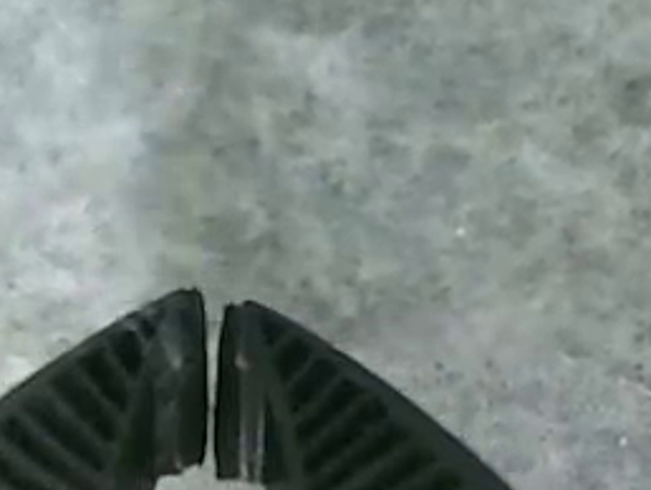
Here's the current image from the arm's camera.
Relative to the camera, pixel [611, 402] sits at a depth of 5.1 inches.
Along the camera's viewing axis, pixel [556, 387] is 5.1 inches out.
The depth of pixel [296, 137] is 4.6 inches.
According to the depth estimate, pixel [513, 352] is 5.0 inches from the camera.
